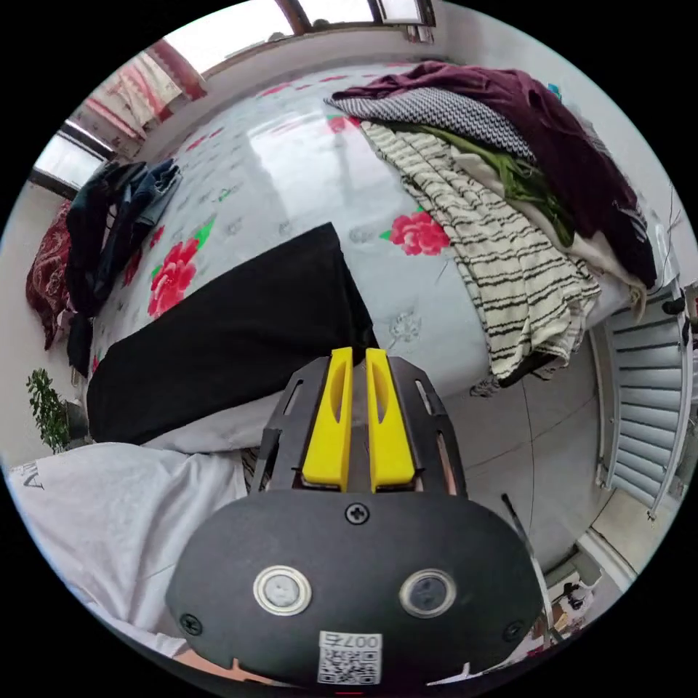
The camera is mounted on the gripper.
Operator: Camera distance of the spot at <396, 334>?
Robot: 9.3 inches.
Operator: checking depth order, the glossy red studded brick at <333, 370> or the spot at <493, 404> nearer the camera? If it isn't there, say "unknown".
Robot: unknown
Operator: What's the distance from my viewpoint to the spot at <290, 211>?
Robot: 11.4 inches.
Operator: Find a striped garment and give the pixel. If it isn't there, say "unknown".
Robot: <509, 254>
